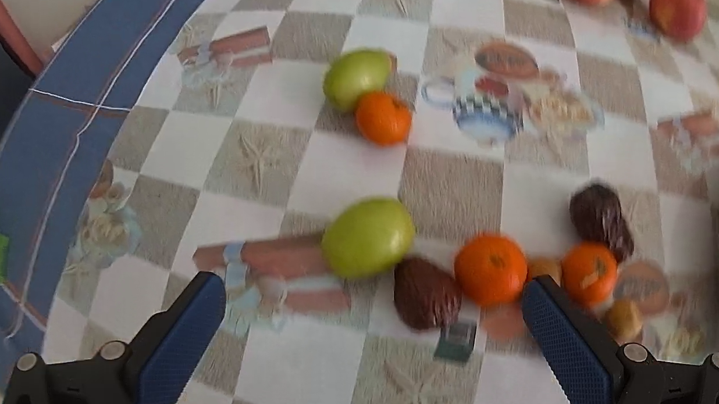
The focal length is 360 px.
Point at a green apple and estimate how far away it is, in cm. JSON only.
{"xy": [368, 239], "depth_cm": 17.2}
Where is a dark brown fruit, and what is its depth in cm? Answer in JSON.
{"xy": [426, 294], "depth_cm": 16.0}
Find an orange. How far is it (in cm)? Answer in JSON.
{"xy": [490, 268], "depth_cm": 16.3}
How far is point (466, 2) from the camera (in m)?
0.295
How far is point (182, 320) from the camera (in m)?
0.077
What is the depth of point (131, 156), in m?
0.243
